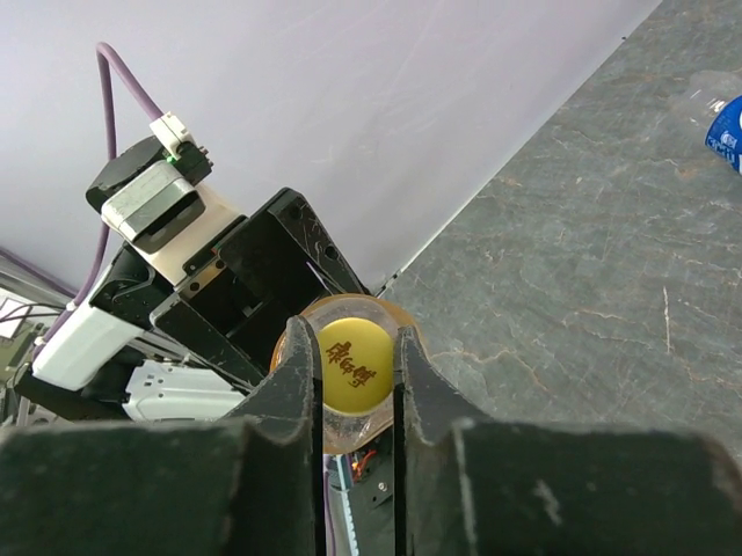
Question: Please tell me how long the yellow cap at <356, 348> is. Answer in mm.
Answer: 27 mm

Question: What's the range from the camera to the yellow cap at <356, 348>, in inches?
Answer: 4.9 in

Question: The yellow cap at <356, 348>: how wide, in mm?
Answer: 16 mm

